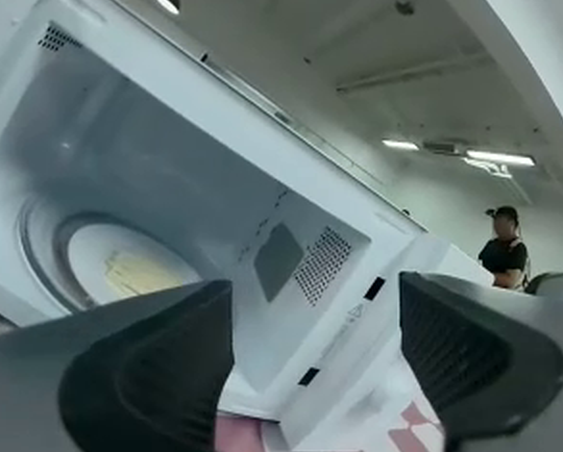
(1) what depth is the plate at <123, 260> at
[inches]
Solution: 11.5 in.
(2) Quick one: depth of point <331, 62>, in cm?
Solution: 480.9 cm.
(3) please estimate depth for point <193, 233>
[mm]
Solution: 461 mm.
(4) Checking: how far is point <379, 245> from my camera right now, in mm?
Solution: 239 mm.
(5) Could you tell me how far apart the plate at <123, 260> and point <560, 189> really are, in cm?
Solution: 555.6 cm.
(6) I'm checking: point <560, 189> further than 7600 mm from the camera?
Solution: No.
